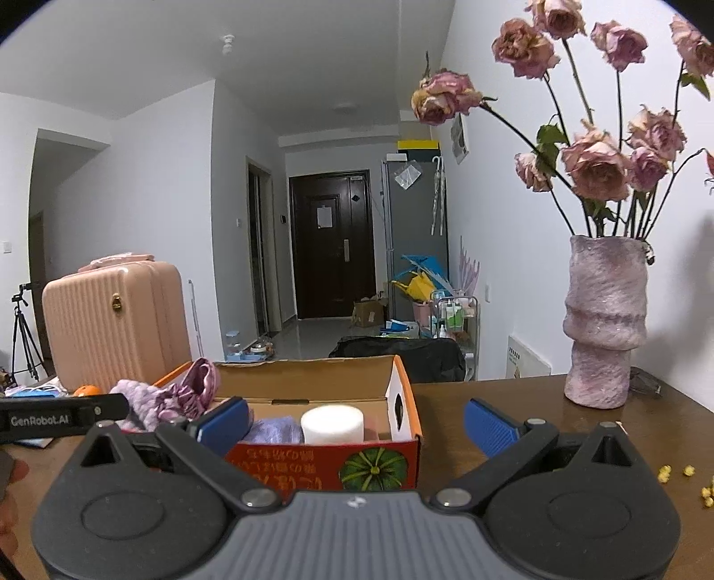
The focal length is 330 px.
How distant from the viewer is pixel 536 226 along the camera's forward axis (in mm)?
1014

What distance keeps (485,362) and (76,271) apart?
13.093 feet

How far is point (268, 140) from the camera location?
3684mm

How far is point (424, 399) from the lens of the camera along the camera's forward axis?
0.473 metres

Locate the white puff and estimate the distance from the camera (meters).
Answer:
(333,424), 0.294 meters

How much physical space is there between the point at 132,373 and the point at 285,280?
4.025 meters

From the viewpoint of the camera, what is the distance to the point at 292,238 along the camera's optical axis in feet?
15.140

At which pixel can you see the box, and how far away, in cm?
(393, 462), 25.3 cm

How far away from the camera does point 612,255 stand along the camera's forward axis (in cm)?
31.9

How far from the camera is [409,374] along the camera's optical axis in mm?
1140

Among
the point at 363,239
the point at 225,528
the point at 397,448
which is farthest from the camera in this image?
the point at 363,239

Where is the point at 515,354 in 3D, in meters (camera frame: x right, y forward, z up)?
(0.635, 1.239, -0.132)

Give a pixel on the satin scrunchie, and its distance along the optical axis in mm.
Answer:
[197,386], 330 mm

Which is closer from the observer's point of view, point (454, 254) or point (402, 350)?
point (402, 350)

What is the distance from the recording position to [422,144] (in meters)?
2.719

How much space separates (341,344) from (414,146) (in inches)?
92.96

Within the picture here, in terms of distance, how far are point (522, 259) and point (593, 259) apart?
3.002 feet

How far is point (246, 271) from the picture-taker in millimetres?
3237

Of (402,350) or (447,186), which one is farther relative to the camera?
(447,186)

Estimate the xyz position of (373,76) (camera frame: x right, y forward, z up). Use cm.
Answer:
(14.7, 252.9, 233.9)
